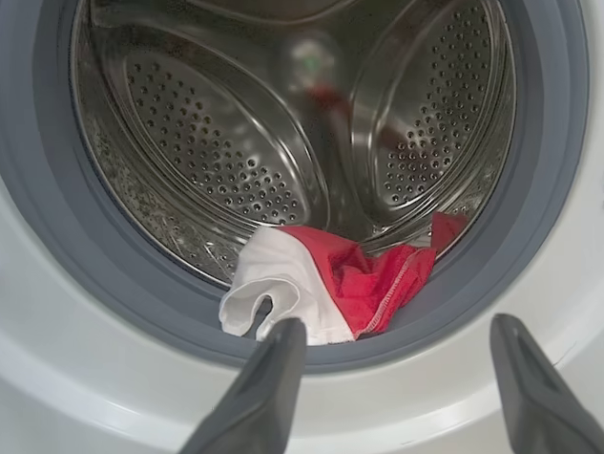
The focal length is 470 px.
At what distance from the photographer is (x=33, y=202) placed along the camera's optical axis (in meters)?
0.304

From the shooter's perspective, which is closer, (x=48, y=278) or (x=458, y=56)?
(x=48, y=278)

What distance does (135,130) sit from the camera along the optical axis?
67.5 cm

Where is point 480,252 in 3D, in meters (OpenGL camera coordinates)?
(0.131, -0.018, -0.329)

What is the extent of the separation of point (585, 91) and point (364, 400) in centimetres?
27.7

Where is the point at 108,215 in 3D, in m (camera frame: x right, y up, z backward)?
(-0.136, 0.006, -0.370)

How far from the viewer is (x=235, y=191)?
2.309 ft

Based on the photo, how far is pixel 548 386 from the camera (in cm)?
7.2

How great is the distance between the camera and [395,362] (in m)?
0.355

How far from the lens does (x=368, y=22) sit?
58.0cm

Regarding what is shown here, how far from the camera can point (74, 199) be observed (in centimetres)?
32.5

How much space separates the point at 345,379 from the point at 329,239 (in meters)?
0.128

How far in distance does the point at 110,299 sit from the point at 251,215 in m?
0.393

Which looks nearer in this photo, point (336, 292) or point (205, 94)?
point (336, 292)

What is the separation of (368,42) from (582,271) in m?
0.399

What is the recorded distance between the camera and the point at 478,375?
0.356m

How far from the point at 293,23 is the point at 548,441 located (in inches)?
23.60

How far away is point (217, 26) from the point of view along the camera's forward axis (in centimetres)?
61.4

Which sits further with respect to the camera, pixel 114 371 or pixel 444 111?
pixel 444 111

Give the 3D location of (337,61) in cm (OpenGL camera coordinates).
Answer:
(4.7, 20.4, -61.5)

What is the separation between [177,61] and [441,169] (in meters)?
0.362
